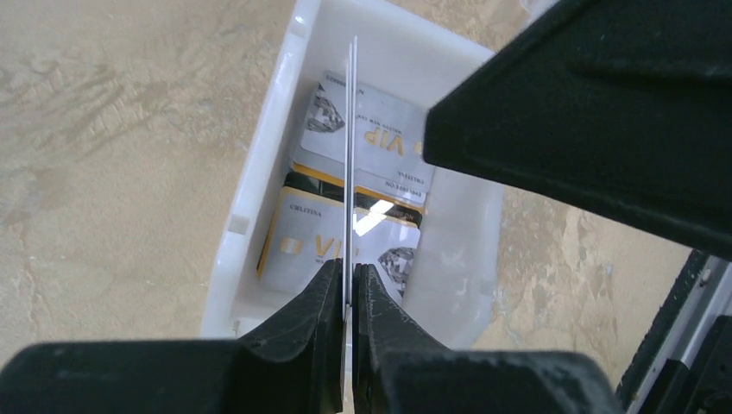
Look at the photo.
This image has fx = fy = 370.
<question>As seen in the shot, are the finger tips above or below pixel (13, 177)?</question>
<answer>below</answer>
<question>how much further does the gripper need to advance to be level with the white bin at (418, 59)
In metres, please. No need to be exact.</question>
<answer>0.11 m</answer>
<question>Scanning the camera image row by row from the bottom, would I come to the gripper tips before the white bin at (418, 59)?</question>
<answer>yes</answer>
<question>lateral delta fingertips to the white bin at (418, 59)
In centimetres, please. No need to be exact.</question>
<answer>right by 3 cm</answer>
